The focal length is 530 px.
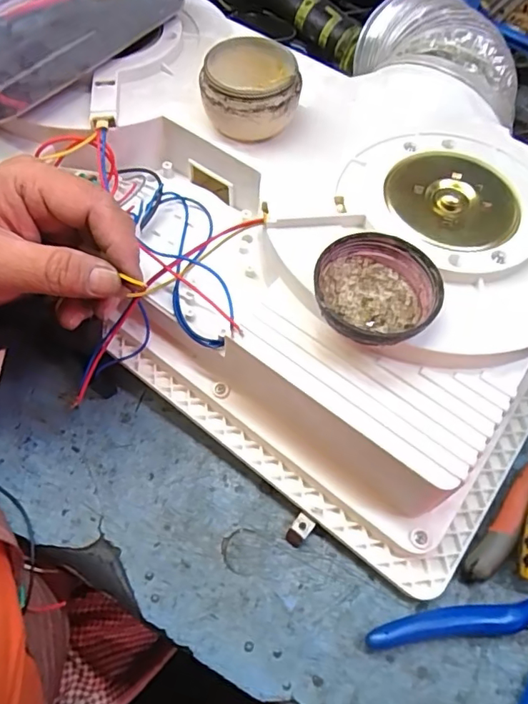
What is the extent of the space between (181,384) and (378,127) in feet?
0.72

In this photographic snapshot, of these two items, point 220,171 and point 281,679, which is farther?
point 220,171

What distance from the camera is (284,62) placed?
0.34 meters

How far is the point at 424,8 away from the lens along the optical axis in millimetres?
400

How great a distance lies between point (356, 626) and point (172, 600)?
102 millimetres

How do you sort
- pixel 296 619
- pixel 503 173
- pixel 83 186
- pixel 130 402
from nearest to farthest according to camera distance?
pixel 83 186 < pixel 296 619 < pixel 503 173 < pixel 130 402

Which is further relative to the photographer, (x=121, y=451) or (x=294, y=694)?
(x=121, y=451)

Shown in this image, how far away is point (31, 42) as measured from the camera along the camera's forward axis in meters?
0.30

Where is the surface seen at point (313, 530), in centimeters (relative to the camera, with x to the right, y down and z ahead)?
(2.8, 10.4, 31.6)

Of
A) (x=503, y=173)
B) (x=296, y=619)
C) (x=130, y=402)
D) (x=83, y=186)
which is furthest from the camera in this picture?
(x=130, y=402)

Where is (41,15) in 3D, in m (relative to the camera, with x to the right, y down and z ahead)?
(-0.133, -0.201, 0.299)

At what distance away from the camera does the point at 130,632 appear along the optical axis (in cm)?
48.8

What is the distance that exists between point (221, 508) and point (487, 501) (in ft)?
0.52

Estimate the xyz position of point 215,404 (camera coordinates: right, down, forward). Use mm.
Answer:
(-31, 33, 335)

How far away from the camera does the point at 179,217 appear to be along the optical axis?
1.197 ft

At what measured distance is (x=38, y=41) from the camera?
29.9 centimetres

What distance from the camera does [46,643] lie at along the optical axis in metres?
0.35

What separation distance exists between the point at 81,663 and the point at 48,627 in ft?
0.29

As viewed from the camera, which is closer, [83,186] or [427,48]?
[83,186]

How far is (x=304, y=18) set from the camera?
49.4cm

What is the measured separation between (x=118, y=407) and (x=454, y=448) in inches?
8.55

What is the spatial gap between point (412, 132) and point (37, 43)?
0.24 m

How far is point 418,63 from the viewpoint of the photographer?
0.39 metres
